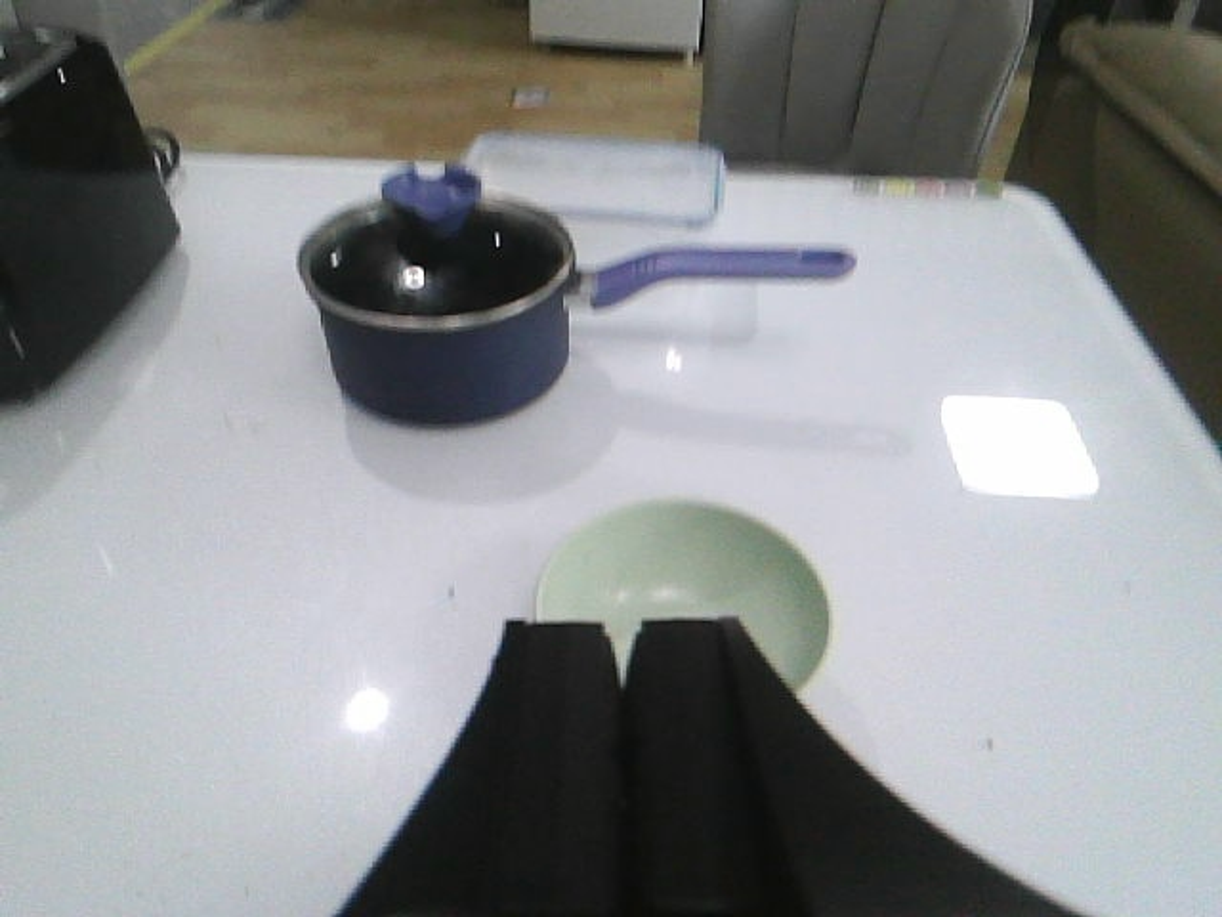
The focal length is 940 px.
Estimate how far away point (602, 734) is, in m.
0.09
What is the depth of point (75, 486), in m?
0.56
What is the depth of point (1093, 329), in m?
0.70
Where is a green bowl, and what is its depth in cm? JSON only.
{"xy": [686, 581], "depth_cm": 49.5}
